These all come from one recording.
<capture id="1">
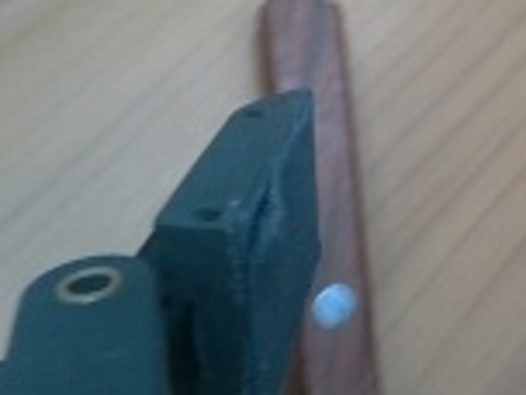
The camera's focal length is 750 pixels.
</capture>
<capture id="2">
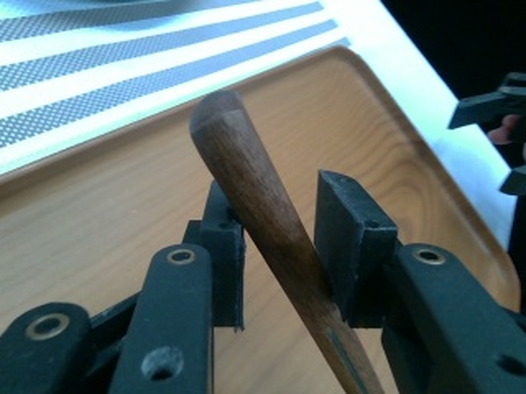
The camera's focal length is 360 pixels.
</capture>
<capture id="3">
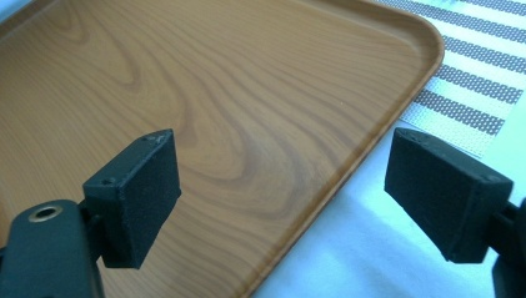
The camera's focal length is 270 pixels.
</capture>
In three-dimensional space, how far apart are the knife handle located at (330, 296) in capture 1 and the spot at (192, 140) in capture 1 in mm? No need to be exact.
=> 39 millimetres
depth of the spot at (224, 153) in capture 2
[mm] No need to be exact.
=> 72 millimetres
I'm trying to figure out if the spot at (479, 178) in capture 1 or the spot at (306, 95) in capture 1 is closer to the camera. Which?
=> the spot at (306, 95) in capture 1
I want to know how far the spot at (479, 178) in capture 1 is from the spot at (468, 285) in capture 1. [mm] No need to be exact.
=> 23 millimetres
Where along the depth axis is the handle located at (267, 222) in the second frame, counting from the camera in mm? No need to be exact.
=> 79 millimetres
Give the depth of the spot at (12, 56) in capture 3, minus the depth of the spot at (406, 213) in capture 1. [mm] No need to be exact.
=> 123 millimetres
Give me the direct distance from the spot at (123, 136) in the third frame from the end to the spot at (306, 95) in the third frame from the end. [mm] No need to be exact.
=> 52 millimetres
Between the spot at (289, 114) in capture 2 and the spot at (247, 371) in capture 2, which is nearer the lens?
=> the spot at (247, 371) in capture 2
